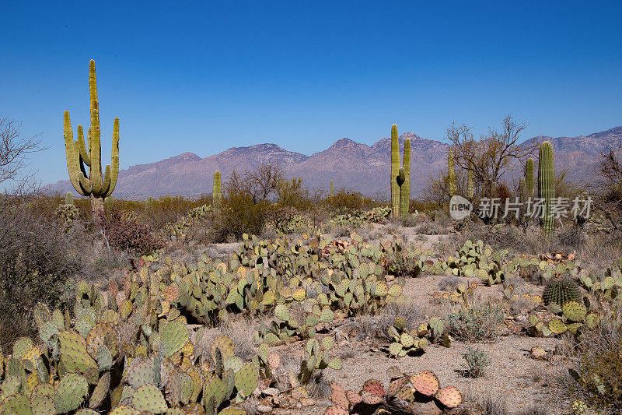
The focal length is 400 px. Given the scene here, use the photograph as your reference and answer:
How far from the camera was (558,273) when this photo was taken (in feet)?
23.9

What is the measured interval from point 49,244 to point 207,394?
13.9 ft

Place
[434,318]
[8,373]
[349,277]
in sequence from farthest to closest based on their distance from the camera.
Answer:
[349,277] → [434,318] → [8,373]

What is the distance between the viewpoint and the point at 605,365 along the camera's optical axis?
309cm

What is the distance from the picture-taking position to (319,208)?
20.7 m

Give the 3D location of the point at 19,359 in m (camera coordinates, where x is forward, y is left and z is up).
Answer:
(3.37, 2.44, -1.27)

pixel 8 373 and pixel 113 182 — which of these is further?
pixel 113 182

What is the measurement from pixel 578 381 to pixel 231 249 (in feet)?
31.4

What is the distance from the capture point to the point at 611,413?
9.47ft

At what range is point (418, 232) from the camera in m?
15.7

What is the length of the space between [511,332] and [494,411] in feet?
7.45

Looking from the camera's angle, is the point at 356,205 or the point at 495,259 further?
the point at 356,205

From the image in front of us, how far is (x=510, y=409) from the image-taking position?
308 centimetres

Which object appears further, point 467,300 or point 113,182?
point 113,182

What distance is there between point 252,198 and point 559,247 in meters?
11.0

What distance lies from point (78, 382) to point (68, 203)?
1886cm

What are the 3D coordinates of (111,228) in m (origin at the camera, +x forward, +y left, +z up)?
(10.20, 5.04, -0.53)

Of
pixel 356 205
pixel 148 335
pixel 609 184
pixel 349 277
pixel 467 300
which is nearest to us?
pixel 148 335

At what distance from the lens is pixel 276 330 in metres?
4.81

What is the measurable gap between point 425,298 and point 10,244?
5895 mm

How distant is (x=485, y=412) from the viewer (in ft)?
9.96

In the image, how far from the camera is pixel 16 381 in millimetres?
2680

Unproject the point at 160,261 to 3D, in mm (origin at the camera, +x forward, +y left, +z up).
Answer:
(9547, 3561, -1270)
